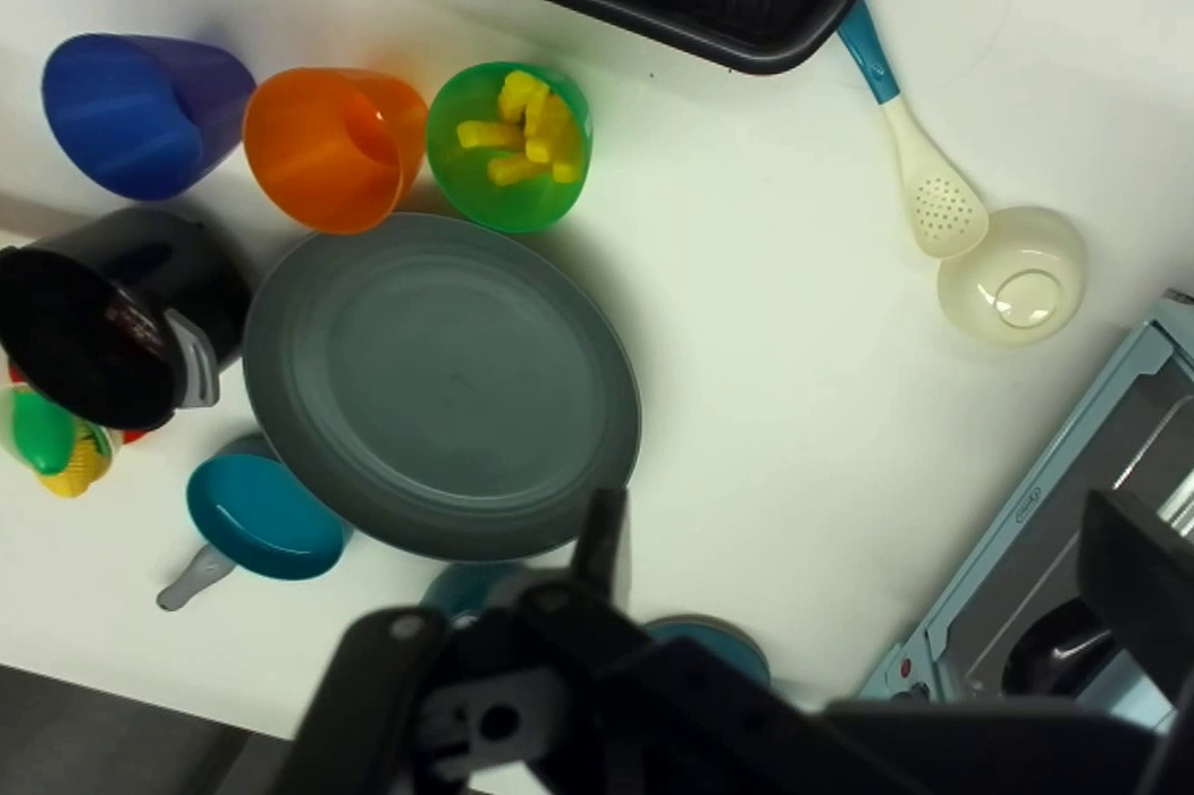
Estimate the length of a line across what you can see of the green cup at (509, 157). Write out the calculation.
Real span ≈ 8.0 cm
Edge pixels: (509, 62), (509, 233)
Span in the image = 233 - 62 = 171 px
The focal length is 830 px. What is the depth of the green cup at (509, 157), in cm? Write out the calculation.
Depth = focal length × real span / span in the image = 830 × 8.0 / 171 = 38.8 cm
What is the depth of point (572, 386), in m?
0.543
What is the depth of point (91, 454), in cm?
57.0
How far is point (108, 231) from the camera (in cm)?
46.4
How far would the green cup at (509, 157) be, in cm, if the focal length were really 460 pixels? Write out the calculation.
Depth = focal length × real span / span in the image = 460 × 8.0 / 171 = 21.5 cm
